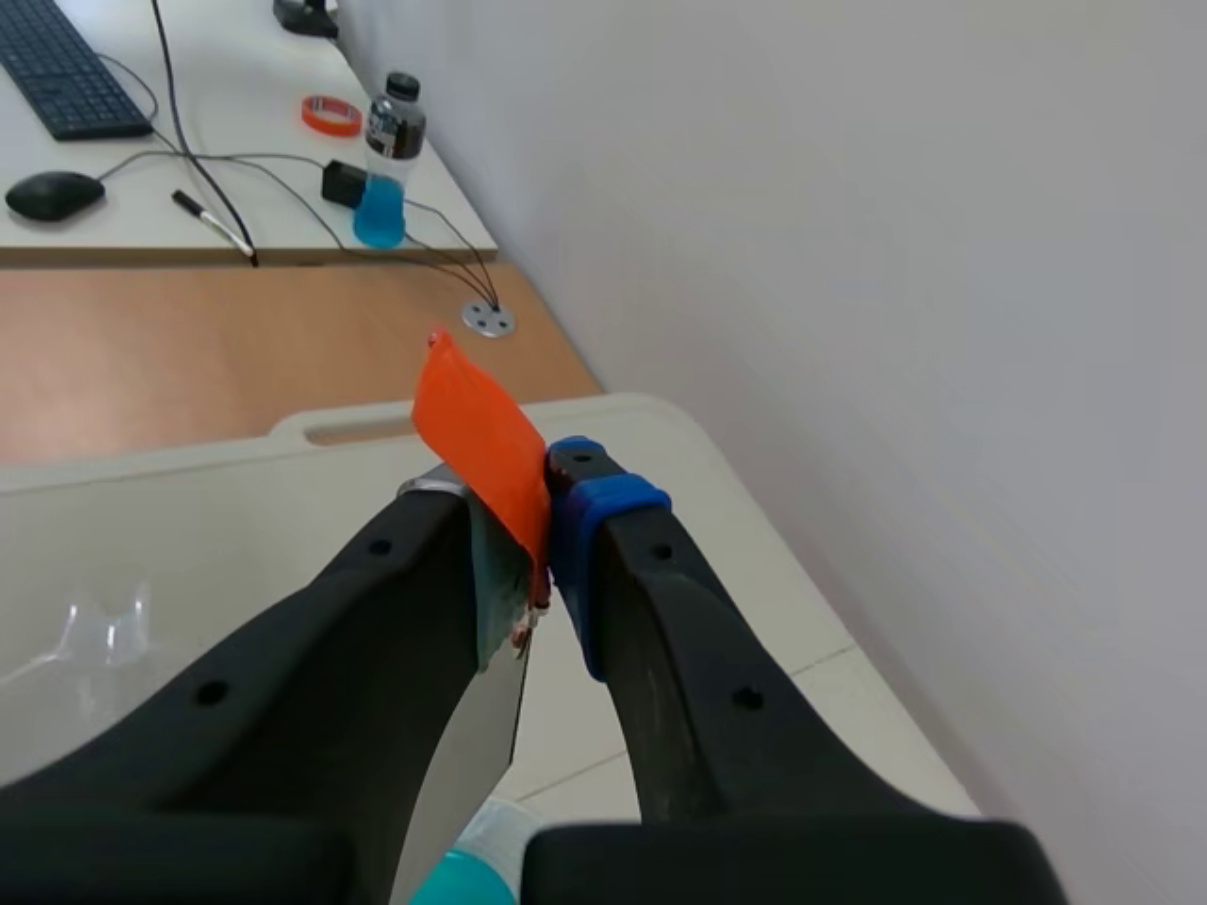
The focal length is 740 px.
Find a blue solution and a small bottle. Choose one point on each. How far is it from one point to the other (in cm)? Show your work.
Blue solution: pixel (380, 225), depth ≈ 98.2 cm
Small bottle: pixel (396, 131), depth ≈ 87.9 cm
Gap across the image ≈ 9.8 cm
Depth gap = 98.2 − 87.9 = 10.3 cm
Total distance = √(gap across the image² + depth gap²) = √(9.8² + 10.3²) = 14.2 cm
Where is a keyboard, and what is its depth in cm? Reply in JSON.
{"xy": [78, 98], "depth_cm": 94.1}
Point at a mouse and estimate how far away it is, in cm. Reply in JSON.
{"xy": [48, 197], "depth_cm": 80.1}
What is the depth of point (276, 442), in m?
0.474
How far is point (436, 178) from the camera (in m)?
1.154
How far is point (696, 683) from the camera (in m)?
0.068
